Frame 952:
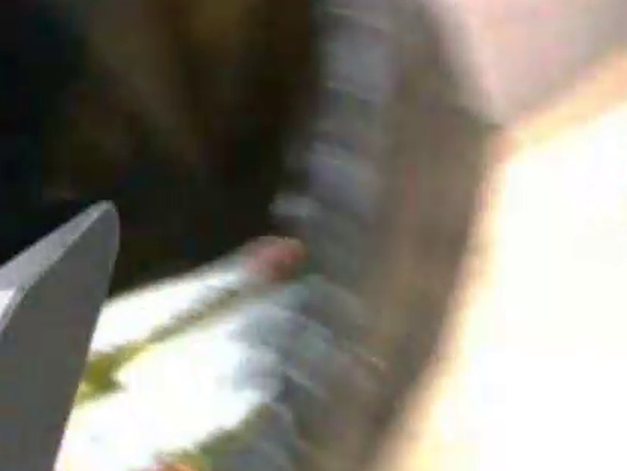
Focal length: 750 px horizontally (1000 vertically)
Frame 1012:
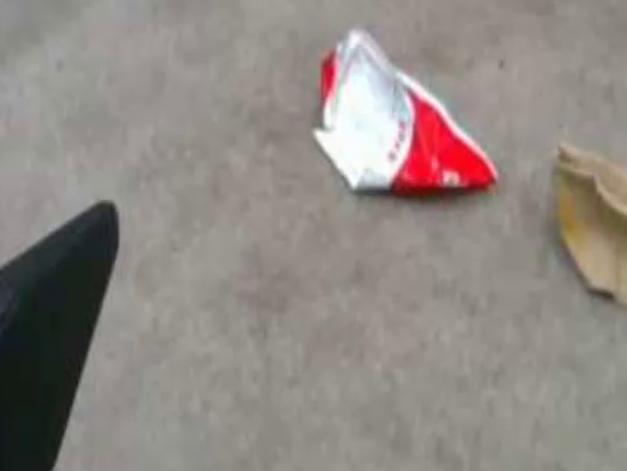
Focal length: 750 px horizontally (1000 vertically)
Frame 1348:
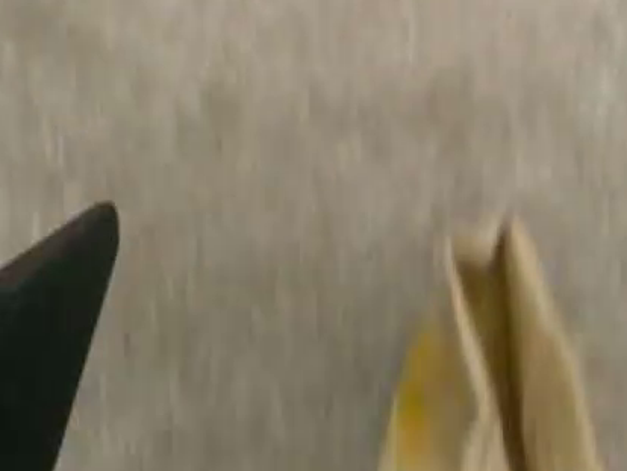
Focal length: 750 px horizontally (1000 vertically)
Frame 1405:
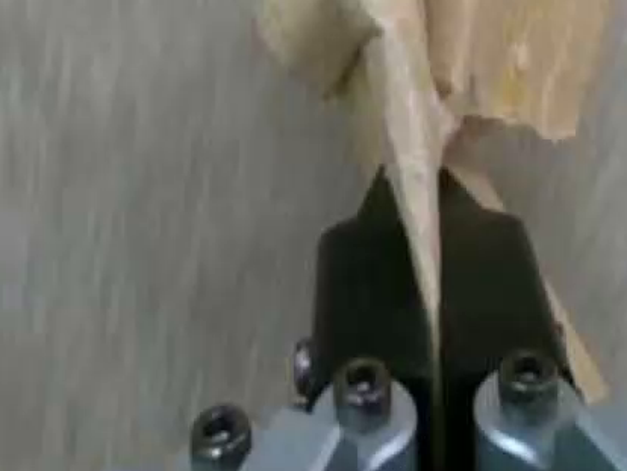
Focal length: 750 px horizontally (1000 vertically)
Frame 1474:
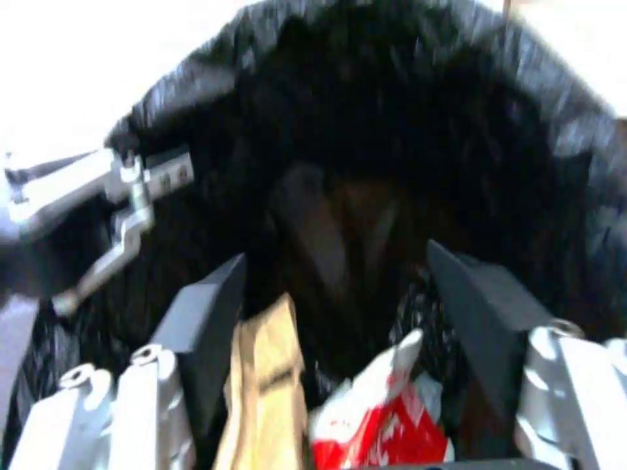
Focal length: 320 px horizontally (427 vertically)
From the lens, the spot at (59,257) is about 15.1cm away.
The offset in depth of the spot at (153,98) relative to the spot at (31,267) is 5.1cm.
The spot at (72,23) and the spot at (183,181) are 32.7cm apart.
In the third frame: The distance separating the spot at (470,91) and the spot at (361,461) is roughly 12.0cm.
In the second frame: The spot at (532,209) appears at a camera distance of 57.3cm.
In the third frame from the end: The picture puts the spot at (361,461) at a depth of 24.3cm.
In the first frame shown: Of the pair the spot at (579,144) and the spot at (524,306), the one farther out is the spot at (579,144).
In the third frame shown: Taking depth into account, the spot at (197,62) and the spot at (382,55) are 7.2cm apart.
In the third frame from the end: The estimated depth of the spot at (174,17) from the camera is 28.0cm.
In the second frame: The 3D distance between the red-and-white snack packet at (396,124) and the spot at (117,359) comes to 23.9cm.
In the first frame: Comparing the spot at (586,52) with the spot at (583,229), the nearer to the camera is the spot at (583,229).
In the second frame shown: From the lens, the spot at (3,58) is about 69.8cm away.
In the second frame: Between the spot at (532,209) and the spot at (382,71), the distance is 14.3cm.
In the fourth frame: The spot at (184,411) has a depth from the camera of 17.5cm.
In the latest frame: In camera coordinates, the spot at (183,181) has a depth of 23.1cm.
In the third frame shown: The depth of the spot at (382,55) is 29.4cm.
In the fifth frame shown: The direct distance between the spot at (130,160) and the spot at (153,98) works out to 3.2cm.
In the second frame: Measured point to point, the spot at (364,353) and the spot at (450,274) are 8.4cm apart.
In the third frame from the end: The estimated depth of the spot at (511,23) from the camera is 31.3cm.
